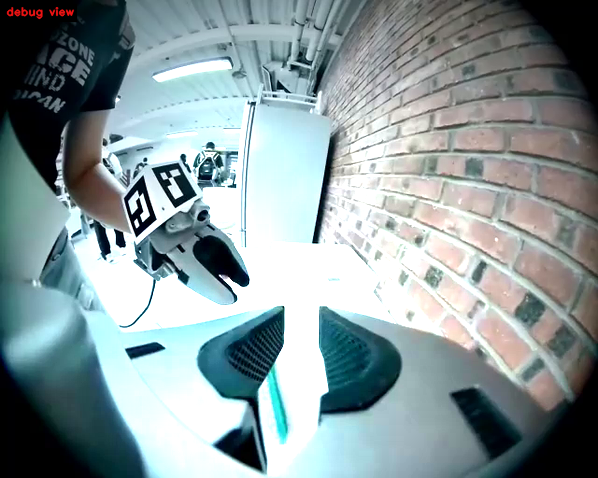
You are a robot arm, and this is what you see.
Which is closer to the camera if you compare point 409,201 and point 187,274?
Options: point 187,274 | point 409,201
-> point 187,274
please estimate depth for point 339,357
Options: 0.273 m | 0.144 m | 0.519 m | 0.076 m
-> 0.076 m
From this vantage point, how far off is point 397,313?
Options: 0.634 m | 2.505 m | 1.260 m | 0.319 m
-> 0.319 m
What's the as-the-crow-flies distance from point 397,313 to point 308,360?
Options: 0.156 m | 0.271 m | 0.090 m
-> 0.271 m
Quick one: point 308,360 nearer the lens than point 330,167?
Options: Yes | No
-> Yes
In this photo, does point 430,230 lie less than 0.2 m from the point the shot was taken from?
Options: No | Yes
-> No
